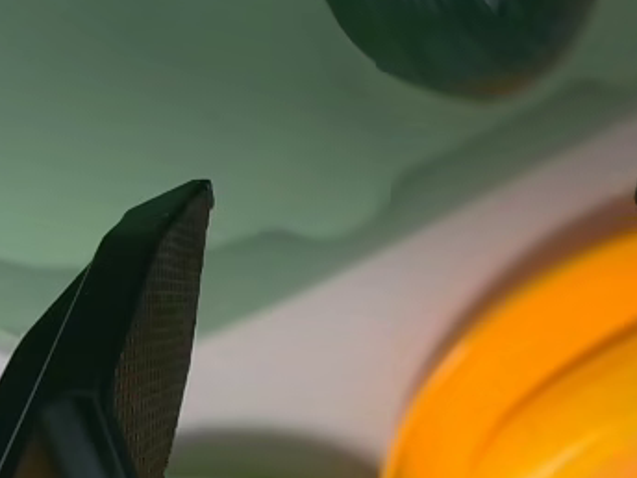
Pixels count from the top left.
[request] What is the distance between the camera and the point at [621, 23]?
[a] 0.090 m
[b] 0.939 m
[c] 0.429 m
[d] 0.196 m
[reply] [d]
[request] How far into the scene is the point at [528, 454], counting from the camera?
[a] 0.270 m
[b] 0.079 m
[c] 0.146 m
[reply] [a]
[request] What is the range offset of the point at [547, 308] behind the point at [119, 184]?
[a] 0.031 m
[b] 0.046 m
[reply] [b]
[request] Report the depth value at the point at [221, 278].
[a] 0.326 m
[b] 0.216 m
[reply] [b]
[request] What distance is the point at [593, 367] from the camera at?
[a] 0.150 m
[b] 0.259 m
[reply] [b]
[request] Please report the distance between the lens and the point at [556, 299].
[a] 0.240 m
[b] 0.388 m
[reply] [a]
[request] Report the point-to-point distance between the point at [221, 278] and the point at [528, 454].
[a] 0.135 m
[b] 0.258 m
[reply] [a]
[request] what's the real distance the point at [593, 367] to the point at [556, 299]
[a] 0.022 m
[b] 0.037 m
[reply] [b]
